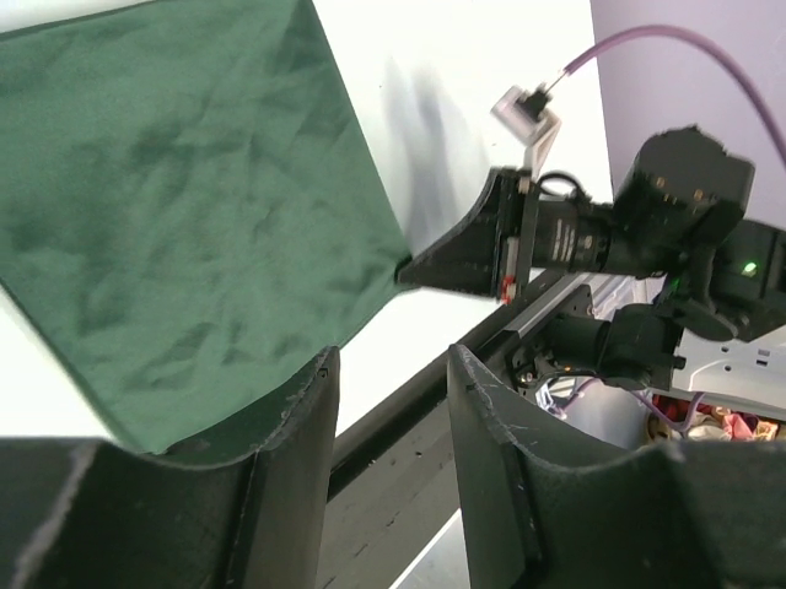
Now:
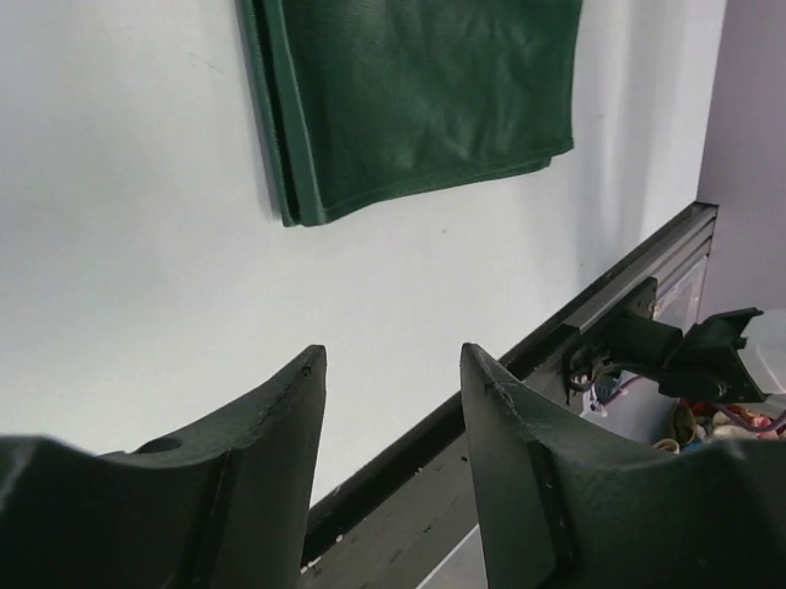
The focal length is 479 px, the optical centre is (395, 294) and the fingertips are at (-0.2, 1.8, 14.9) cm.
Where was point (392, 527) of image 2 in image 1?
[353, 518]
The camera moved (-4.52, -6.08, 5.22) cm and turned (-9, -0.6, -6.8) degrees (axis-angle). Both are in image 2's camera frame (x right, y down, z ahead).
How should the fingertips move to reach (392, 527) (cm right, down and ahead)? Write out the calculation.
Same point in image 1: (353, 518)
Lens distortion: small
Without the rotation = (353, 518) rotated by (9, 0.6, 6.8) degrees = (340, 426)
Disparity in y = 426 - 527 = -101 px
Pixels from centre = 426 - 294 = 132 px
Depth = (focal length * move down - pixels from centre * move ahead) / disparity = (479 * (-6.08) - 132 * 5.22) / (-101) = (-2912.32 - 689.04) / (-101) = -3601.36 / (-101) = 35.7 cm
Right of the camera: about -0.3 cm
Down from the camera: about 17.5 cm
From the fingertips = (right, down, depth) - fingertips = (-0.3, 17.5, 35.7) - (-0.2, 1.8, 14.9) = (-0.1, 15.7, 20.8) cm
Is that point where the fingertips would close? no
